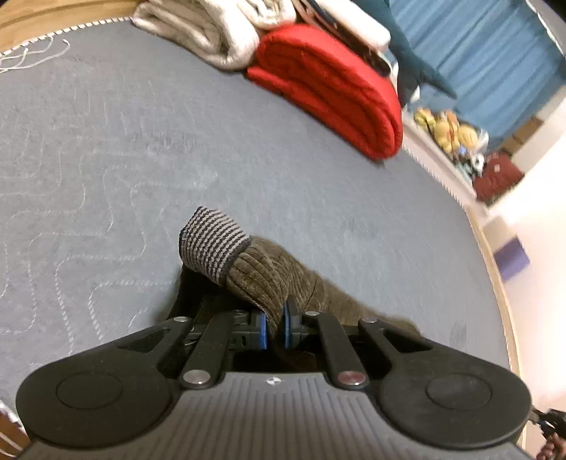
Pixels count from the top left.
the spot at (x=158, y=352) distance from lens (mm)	65
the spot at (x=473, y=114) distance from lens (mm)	1527
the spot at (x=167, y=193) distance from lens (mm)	344
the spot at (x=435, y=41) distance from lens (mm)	1251
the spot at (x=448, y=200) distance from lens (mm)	1235
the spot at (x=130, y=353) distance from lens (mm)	62
